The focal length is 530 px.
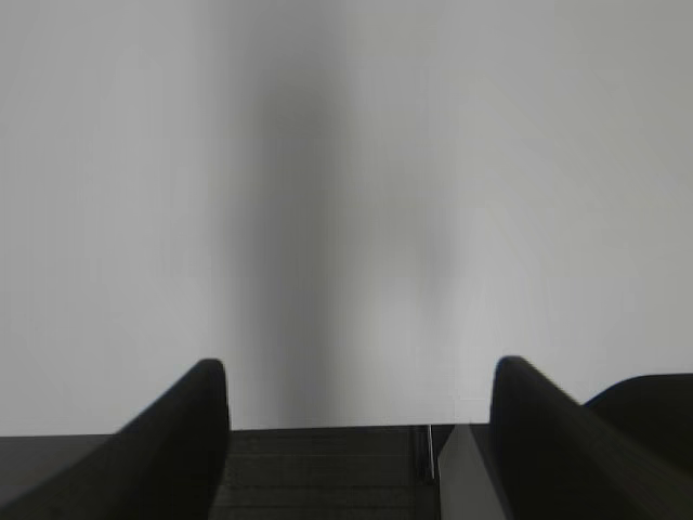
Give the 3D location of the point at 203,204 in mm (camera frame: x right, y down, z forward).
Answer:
(-79, -21, 293)

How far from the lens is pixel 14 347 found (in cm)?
30.3

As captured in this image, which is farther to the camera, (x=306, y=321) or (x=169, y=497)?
(x=306, y=321)

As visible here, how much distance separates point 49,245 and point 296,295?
0.142 meters

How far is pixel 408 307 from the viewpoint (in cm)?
28.5

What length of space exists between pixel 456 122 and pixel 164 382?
0.213 meters

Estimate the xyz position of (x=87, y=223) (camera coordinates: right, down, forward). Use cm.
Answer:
(-14.4, -1.0, 29.8)

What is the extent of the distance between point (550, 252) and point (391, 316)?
89 mm

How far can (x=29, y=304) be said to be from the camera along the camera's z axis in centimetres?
30.2

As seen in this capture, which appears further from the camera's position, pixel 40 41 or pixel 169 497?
pixel 40 41

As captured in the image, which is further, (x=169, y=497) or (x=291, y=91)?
(x=291, y=91)

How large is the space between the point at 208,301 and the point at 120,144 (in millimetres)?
99

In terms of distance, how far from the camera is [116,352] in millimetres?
299

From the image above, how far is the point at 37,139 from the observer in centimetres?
29.9

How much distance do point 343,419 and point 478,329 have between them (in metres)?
0.087

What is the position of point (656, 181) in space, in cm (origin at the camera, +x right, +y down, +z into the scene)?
(15.8, -3.1, 27.4)

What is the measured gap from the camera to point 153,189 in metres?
0.295

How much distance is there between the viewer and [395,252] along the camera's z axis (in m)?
0.285

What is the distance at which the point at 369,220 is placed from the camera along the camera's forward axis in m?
0.286

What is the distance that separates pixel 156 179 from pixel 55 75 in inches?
3.17

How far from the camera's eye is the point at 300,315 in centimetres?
29.0
